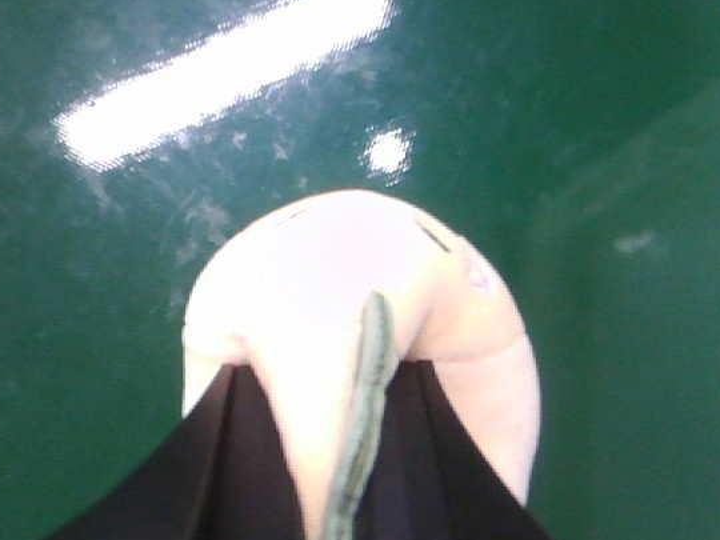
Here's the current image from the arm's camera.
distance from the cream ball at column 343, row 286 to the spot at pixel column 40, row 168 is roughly 104 mm
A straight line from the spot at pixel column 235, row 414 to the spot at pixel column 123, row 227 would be 87 mm long.
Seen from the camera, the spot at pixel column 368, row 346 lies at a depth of 102 mm.
